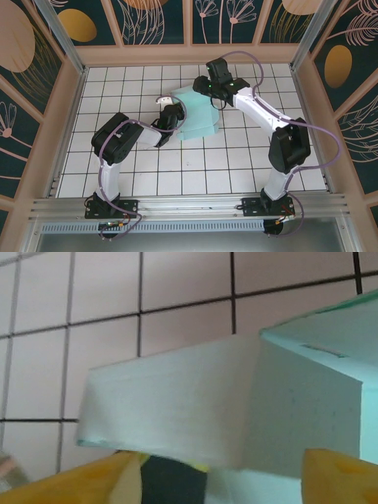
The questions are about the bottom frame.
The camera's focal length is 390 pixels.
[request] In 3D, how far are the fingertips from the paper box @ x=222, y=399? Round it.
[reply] 0.03 metres
